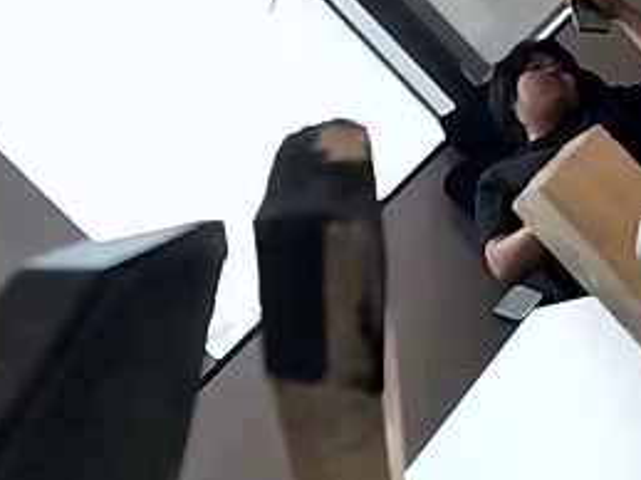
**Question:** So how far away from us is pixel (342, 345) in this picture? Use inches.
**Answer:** I'd say 3.1 in.

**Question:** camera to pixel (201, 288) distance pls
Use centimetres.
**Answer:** Estimated at 9.0 cm.

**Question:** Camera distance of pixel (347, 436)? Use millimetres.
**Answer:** 83 mm or so.

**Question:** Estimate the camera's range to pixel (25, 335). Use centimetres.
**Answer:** About 6.5 cm.

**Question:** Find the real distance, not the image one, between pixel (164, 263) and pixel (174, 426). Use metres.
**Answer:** That's roughly 0.018 m.

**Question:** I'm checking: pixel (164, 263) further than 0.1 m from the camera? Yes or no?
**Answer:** no

